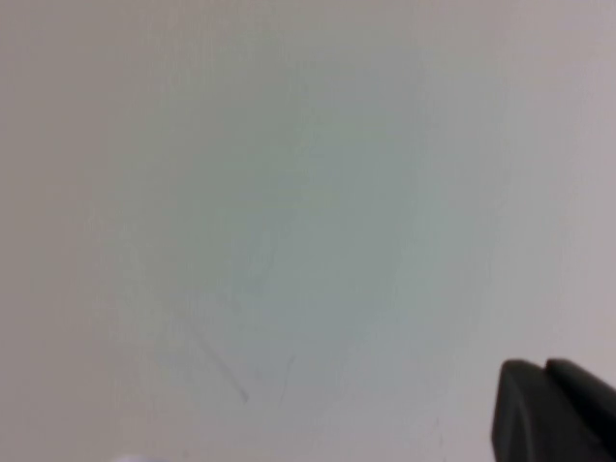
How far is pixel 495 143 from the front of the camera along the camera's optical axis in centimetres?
41.7

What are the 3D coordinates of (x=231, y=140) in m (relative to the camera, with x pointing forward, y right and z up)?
(0.408, -0.053, 0.063)

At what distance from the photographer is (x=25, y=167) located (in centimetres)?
40.3

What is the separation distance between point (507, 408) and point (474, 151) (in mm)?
332

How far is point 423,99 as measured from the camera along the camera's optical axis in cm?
41.2

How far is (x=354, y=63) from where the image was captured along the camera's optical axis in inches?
16.04

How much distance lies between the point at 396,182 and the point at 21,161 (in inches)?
10.20

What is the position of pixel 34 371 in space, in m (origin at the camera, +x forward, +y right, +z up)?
(0.417, -0.195, -0.100)

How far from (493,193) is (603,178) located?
0.079 m

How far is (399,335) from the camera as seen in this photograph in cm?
42.5

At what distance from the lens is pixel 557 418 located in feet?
0.289

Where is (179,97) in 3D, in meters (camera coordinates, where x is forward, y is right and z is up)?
(0.404, -0.088, 0.092)

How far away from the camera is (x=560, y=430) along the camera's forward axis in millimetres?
85

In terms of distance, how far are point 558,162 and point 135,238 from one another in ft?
0.996

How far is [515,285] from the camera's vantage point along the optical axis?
1.397ft

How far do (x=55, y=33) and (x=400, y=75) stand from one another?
23.5 centimetres

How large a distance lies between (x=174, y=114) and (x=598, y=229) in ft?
1.019

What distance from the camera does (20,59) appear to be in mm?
396
